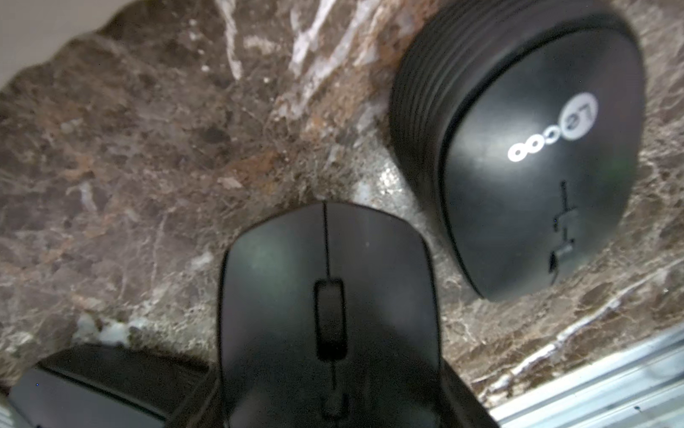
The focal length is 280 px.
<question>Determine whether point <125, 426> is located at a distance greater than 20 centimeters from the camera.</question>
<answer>no</answer>
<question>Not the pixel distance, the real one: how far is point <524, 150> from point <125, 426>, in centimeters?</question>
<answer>about 15.2 centimeters</answer>
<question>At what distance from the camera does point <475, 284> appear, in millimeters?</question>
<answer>about 97 millimeters</answer>
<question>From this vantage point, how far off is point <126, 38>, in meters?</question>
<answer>about 0.073 meters</answer>
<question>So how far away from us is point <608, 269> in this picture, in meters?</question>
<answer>about 0.127 meters</answer>
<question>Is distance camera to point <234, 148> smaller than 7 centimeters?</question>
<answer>no</answer>
